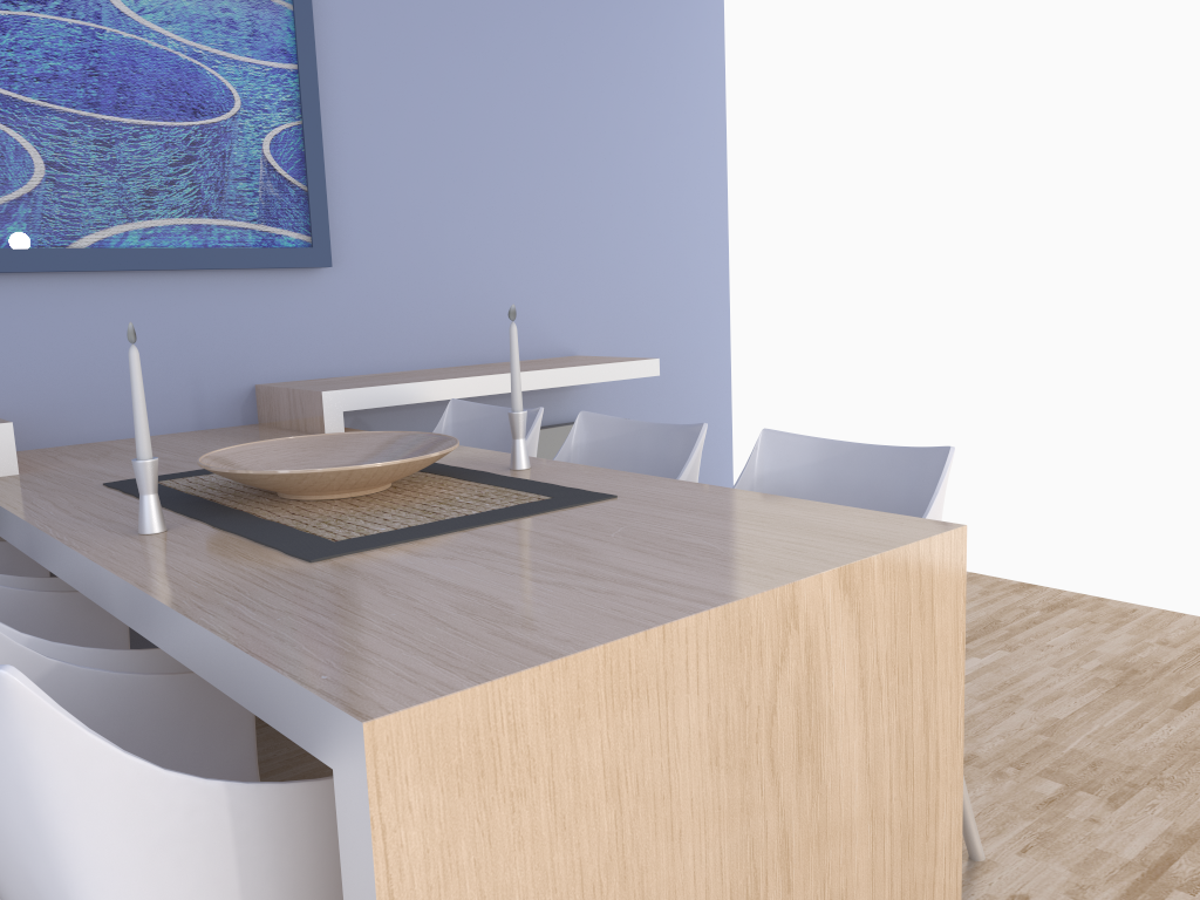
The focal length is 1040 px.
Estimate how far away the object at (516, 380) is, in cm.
219.2
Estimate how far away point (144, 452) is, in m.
1.683
